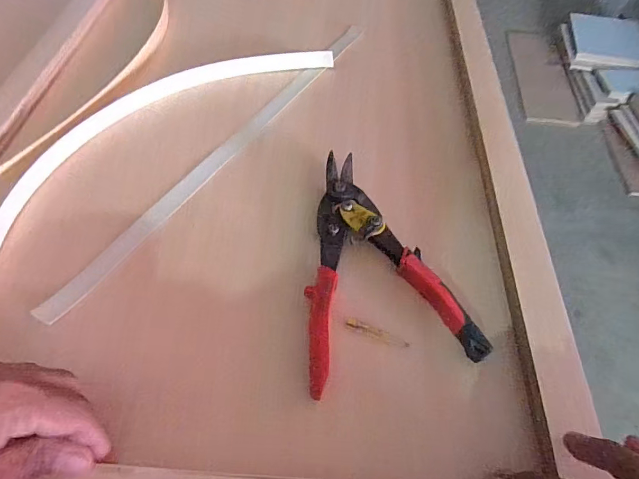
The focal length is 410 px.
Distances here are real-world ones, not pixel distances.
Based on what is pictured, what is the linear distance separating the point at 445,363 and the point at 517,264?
108 millimetres

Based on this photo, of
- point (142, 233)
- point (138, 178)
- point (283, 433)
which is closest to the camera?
point (283, 433)

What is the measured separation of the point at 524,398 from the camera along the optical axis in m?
0.308

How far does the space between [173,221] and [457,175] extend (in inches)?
11.67

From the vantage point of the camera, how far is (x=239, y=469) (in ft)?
0.931

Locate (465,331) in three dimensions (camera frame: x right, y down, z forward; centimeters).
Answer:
(11.4, 7.1, 32.1)

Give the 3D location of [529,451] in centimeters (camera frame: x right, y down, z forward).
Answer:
(14.2, 14.4, 28.1)

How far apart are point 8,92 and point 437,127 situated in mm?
504

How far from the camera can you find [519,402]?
30.7 cm

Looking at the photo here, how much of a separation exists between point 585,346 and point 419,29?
6.955 ft

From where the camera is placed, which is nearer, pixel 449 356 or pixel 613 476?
pixel 613 476

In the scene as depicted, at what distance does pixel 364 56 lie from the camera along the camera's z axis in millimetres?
567

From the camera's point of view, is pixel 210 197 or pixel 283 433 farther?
pixel 210 197

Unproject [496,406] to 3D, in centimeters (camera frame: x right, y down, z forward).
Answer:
(13.1, 12.4, 30.7)

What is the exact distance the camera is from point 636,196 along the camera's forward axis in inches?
86.57

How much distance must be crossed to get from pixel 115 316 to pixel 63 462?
0.377 ft

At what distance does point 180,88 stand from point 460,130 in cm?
33.6

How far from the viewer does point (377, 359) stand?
1.072 ft

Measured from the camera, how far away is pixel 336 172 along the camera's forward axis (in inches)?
16.32

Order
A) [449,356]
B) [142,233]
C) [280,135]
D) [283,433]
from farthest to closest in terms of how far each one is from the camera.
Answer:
[280,135] → [142,233] → [449,356] → [283,433]

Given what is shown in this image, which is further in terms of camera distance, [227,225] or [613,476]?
[227,225]

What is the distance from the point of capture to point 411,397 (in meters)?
0.311

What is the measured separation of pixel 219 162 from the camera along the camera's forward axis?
17.69 inches
